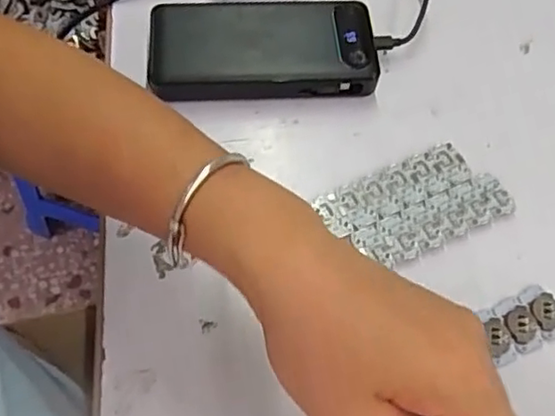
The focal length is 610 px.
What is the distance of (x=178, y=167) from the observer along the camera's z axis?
0.26m

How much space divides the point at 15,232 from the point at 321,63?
3.093 feet

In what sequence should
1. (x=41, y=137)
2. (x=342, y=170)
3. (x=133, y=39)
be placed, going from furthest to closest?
(x=133, y=39), (x=342, y=170), (x=41, y=137)

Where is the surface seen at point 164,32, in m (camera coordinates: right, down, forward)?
(-0.079, -0.123, 0.422)

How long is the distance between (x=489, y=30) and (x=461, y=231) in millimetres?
173

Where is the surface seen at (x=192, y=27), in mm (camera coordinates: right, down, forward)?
(-59, -127, 422)

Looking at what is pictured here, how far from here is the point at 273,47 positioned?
41.3cm

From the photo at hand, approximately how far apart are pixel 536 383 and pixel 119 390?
232mm

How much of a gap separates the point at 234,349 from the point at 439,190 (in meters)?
0.17

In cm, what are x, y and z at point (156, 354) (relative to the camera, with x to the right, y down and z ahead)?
(-6.8, 8.2, 34.9)

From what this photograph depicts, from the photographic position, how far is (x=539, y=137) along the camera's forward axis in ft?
1.42

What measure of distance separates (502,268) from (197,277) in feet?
0.61

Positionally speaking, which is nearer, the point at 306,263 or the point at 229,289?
the point at 306,263

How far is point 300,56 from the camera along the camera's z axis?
0.41 meters

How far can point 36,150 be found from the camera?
28.8cm

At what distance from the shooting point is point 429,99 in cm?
43.1

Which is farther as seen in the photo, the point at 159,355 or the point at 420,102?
the point at 420,102

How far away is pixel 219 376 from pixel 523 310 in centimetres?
18.0

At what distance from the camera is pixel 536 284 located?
15.01 inches

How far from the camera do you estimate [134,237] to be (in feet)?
1.23

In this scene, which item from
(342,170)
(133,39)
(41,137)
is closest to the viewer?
(41,137)

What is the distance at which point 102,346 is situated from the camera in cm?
34.8

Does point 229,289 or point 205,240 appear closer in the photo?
point 205,240
